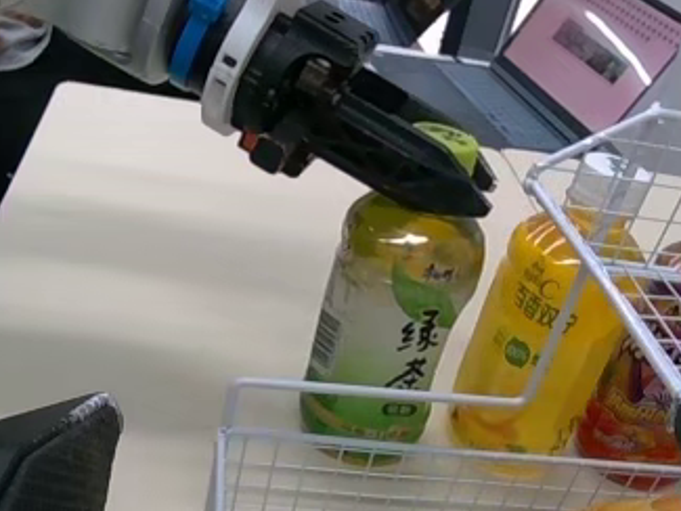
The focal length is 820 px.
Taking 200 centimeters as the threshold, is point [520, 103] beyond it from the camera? no
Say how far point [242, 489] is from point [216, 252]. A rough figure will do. ~19 centimeters
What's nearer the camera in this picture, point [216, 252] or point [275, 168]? point [275, 168]
